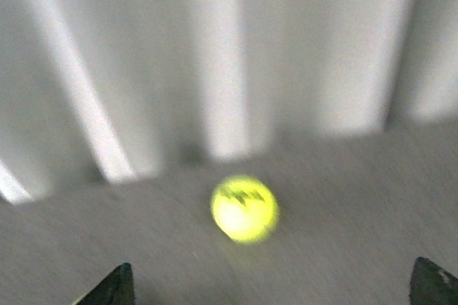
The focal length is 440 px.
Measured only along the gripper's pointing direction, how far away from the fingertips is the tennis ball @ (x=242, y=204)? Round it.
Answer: 0.33m.
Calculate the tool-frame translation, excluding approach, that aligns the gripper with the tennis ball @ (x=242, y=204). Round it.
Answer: 0.01m to the right / 0.19m down.
